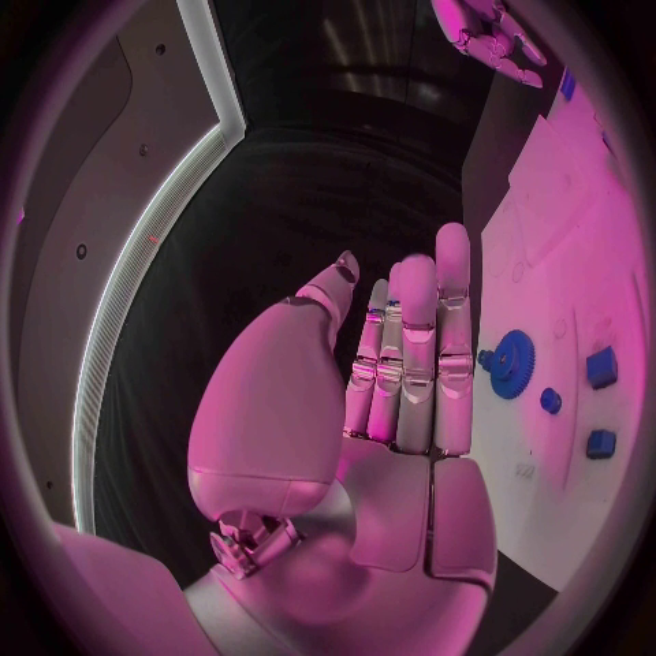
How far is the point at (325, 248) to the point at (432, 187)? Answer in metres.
0.611 metres
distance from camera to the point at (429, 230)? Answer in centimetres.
68.3 centimetres
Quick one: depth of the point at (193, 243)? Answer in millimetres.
869 millimetres
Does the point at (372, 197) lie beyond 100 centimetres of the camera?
no
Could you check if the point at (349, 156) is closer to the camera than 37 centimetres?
no
